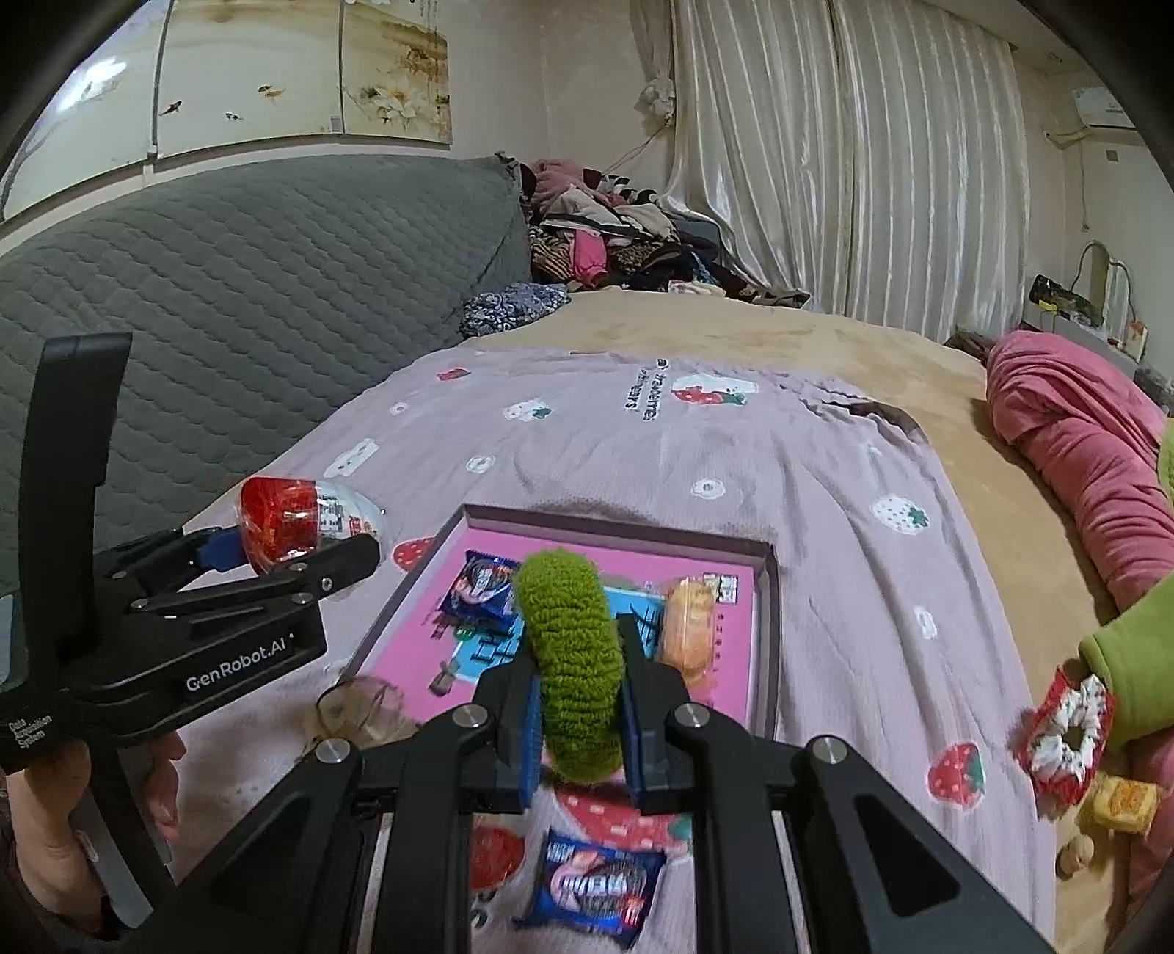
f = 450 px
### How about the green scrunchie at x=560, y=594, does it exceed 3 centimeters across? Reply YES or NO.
NO.

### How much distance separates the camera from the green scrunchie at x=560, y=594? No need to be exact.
It's 10 centimeters away.

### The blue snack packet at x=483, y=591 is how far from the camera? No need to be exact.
The camera is 36 centimeters from the blue snack packet at x=483, y=591.

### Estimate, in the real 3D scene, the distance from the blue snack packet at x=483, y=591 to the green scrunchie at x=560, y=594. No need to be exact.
Somewhere around 28 centimeters.

